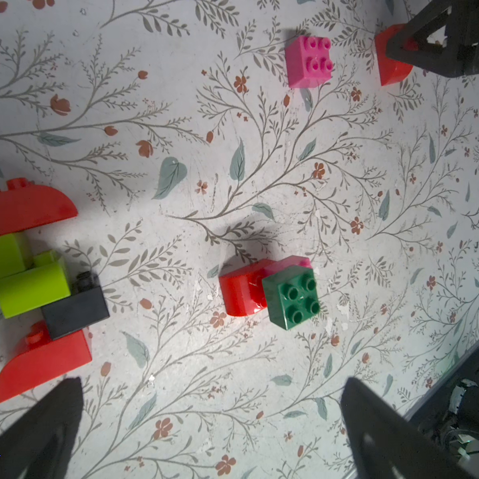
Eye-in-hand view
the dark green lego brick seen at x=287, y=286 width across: 1.4 inches.
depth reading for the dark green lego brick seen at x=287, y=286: 7.0 inches.
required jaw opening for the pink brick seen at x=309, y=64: 1.5 inches.
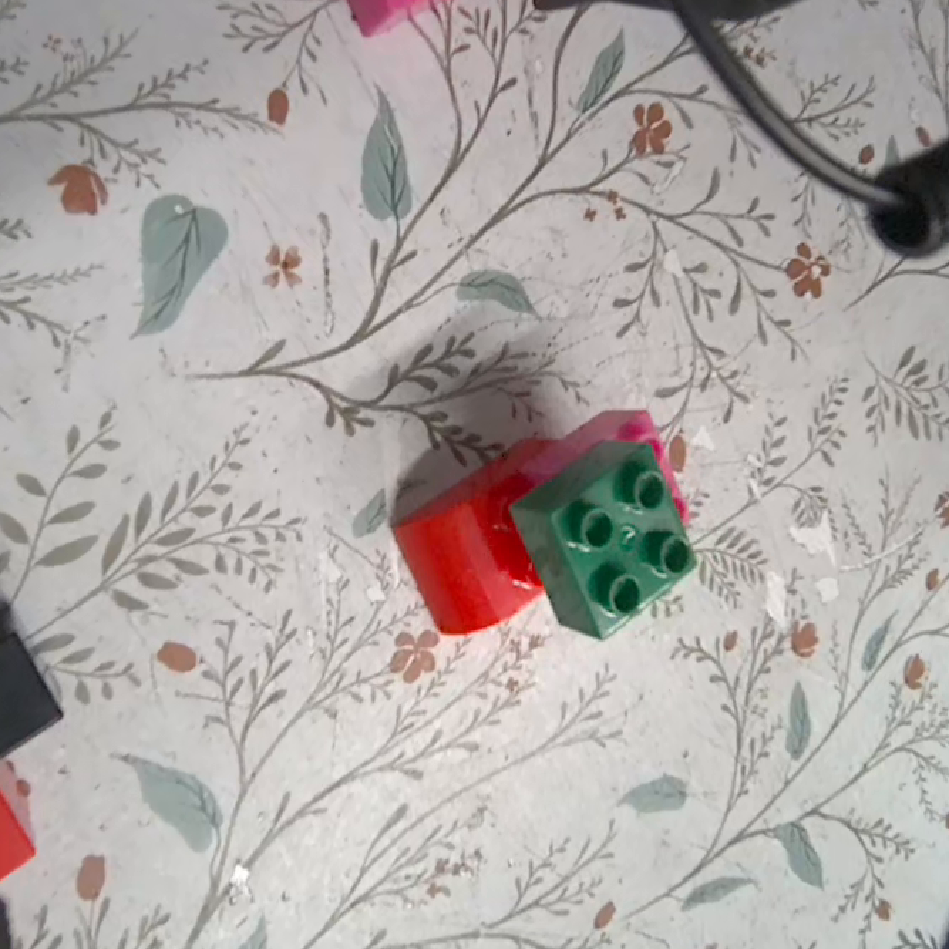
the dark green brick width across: 1.4 inches.
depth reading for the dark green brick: 8.4 inches.
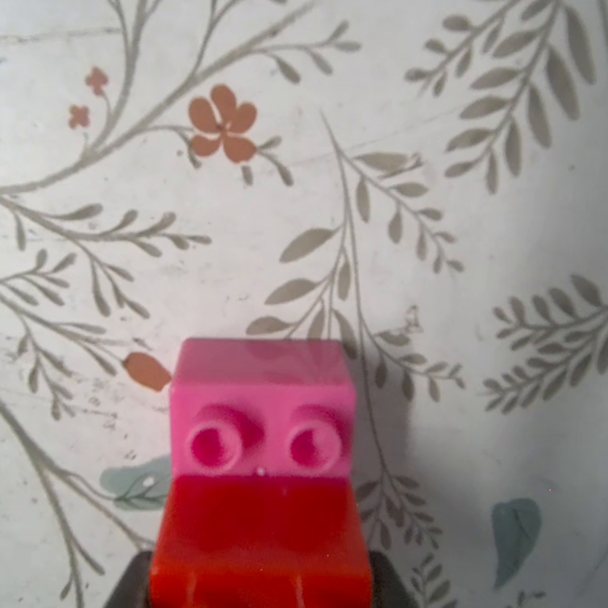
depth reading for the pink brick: 3.7 inches.
